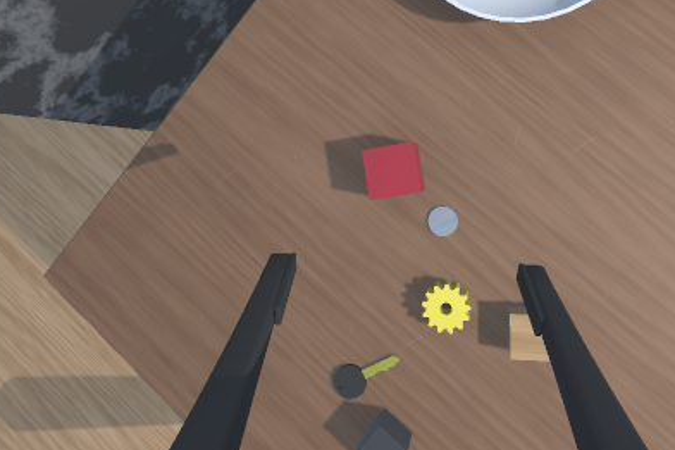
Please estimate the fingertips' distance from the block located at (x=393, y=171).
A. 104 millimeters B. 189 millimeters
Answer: B.
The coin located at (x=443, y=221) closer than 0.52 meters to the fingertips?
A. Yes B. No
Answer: A.
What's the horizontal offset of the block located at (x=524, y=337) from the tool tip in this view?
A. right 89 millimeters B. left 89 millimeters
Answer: A.
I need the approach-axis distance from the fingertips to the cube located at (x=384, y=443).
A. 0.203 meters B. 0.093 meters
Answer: B.
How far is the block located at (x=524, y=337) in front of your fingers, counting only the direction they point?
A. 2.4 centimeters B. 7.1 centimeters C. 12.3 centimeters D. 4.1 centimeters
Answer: C.
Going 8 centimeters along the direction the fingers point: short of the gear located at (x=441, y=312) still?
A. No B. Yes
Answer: B.
